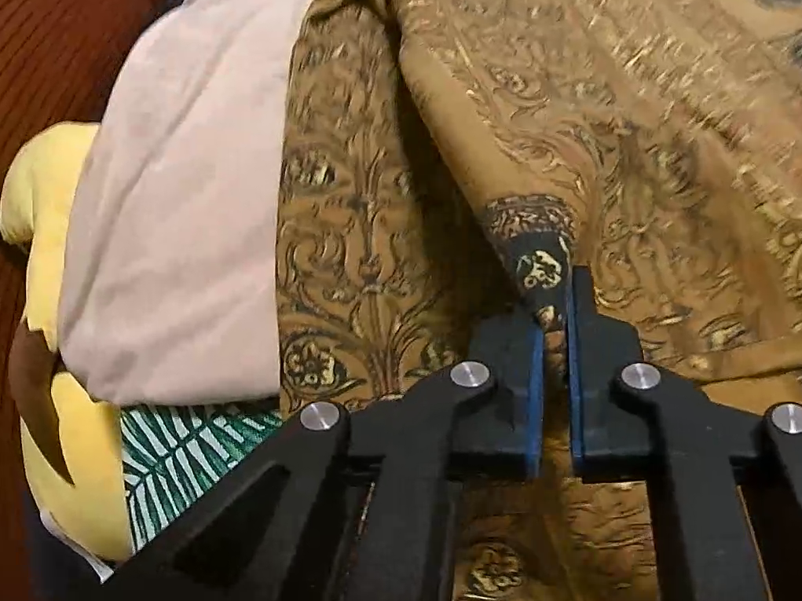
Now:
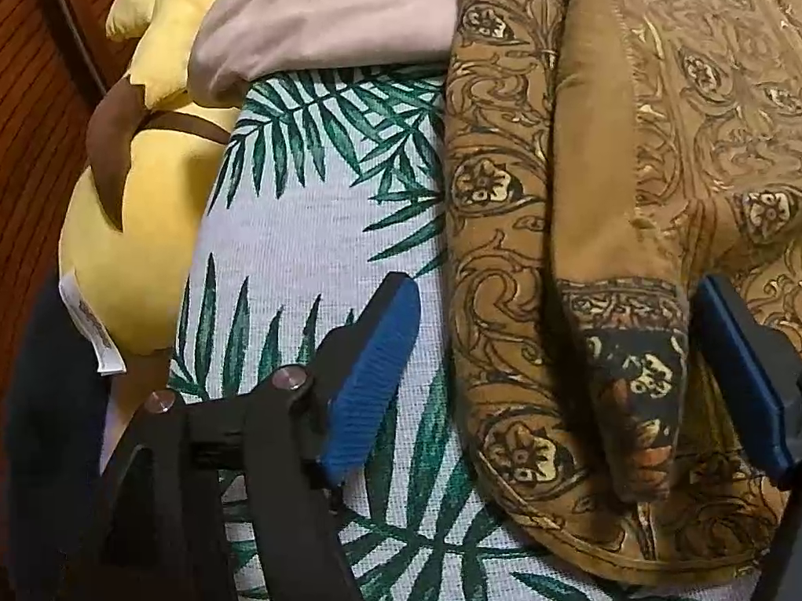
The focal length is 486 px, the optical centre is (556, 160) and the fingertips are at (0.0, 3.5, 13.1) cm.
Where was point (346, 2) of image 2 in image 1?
[163, 325]
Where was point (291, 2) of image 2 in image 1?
[119, 316]
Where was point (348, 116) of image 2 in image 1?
[211, 468]
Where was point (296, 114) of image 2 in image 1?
[167, 463]
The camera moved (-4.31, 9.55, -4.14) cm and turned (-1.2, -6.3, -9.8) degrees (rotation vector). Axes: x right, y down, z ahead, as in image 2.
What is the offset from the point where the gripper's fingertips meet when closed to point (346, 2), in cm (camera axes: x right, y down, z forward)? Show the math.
Match in image 1: (163, 325)
Lens distortion: too large to triangulate
Depth by eye: about 17.8 cm
Right of the camera: about -8.6 cm
Down from the camera: about -6.4 cm
Offset = (right, down, depth) - fingertips = (-8.6, -6.4, 17.8) - (0.0, 3.5, 13.1) = (-8.6, -9.9, 4.7) cm
Between the fingers? no
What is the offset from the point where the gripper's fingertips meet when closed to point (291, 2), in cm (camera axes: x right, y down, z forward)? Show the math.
Match in image 1: (119, 316)
Lens distortion: too large to triangulate
Depth by eye: about 17.7 cm
Right of the camera: about -11.3 cm
Down from the camera: about -6.7 cm
Offset = (right, down, depth) - fingertips = (-11.3, -6.7, 17.7) - (0.0, 3.5, 13.1) = (-11.3, -10.2, 4.6) cm
Between the fingers? no
